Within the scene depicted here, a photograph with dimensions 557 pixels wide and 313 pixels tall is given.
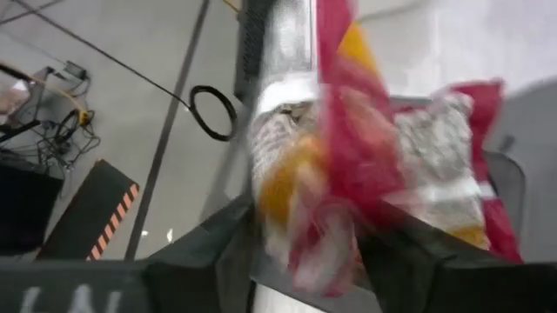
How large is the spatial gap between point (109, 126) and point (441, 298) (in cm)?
218.2

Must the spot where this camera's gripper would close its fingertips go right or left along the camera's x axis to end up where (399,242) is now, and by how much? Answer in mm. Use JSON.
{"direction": "right", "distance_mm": 21}

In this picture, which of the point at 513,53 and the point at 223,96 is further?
the point at 223,96

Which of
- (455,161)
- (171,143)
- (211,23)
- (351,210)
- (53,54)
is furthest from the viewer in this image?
(53,54)

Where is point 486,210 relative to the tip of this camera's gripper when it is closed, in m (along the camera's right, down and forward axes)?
(0.095, 0.007, 0.032)

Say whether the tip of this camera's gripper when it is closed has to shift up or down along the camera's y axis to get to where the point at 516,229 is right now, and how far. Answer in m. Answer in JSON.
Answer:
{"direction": "down", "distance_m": 0.026}

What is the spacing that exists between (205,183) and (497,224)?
1.33m

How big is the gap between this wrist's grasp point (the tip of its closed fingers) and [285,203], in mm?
24

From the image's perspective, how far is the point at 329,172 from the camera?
0.274 ft

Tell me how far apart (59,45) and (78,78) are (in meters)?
0.71

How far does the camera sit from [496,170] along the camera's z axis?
0.19 meters

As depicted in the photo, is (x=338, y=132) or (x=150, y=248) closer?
(x=338, y=132)

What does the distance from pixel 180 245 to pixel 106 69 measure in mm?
2563

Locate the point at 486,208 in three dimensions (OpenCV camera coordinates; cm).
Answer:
(10.5, 2.5, 14.1)

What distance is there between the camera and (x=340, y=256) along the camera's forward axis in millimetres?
90

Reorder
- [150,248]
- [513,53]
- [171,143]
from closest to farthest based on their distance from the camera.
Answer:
[513,53] → [150,248] → [171,143]

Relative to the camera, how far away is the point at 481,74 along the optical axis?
8.64 inches

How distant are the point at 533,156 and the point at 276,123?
195 mm

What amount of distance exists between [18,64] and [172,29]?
2.05 meters

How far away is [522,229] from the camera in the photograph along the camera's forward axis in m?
0.18

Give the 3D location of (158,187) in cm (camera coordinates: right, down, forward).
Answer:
(-64.9, 15.2, 150.1)

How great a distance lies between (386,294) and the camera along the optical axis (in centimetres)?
8.0

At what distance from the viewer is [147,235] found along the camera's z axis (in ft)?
4.66

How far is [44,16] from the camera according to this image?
293.1 centimetres

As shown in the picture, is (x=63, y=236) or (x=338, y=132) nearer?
(x=338, y=132)

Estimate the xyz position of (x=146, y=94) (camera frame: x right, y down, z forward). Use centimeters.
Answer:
(-87.4, -42.3, 183.3)

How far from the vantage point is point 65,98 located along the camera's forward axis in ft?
7.20
